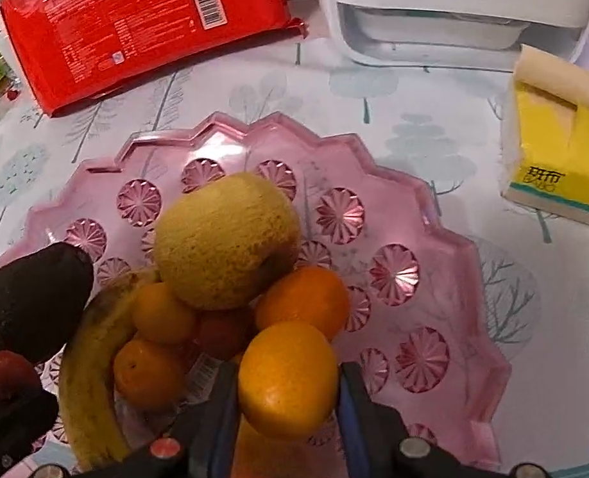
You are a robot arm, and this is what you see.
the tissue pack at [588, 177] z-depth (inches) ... 7.7
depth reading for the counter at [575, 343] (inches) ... 7.4
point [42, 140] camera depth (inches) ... 14.3
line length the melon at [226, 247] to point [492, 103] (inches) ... 10.7
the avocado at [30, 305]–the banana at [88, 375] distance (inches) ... 1.9
